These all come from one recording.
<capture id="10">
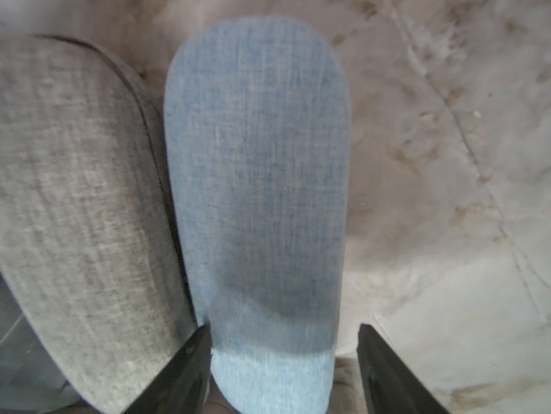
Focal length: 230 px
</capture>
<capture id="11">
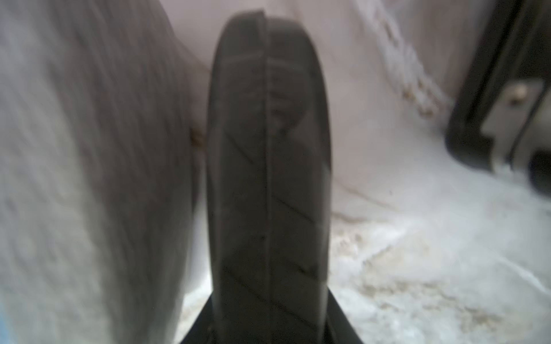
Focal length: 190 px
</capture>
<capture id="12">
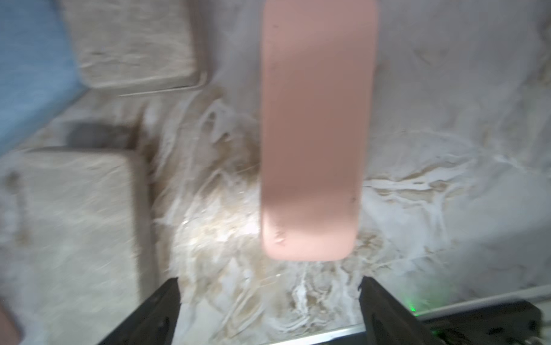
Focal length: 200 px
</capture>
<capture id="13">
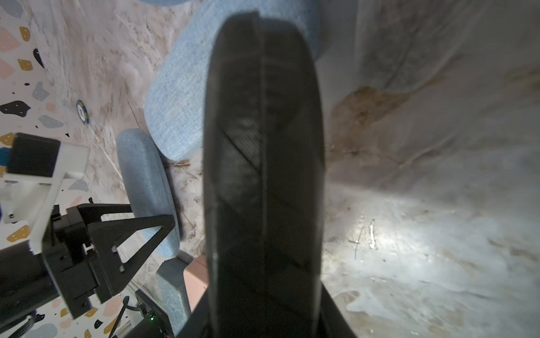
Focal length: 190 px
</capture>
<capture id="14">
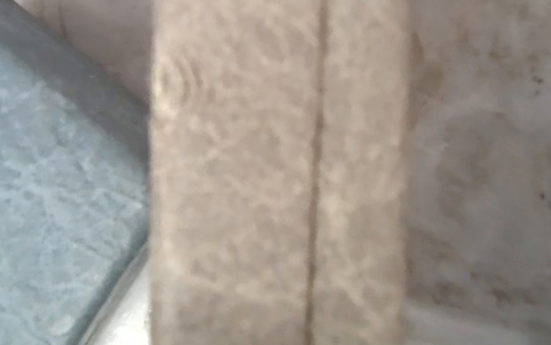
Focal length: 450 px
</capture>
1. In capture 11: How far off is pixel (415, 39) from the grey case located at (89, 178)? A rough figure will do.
approximately 112 millimetres
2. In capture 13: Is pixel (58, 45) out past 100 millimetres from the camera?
yes
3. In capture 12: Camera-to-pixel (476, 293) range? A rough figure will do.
approximately 195 millimetres
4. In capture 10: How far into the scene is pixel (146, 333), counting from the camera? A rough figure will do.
approximately 86 millimetres
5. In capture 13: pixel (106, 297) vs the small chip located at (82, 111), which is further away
the small chip located at (82, 111)
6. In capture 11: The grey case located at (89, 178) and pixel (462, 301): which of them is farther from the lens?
pixel (462, 301)
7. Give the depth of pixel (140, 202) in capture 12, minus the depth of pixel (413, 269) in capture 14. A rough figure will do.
26 millimetres
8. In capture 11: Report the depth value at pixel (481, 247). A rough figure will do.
approximately 102 millimetres
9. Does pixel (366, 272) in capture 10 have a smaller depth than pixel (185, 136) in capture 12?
yes
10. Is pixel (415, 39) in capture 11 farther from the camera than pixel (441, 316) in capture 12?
no
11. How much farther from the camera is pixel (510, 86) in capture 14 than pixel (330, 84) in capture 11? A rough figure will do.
24 millimetres
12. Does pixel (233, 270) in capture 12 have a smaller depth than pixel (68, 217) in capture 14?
no
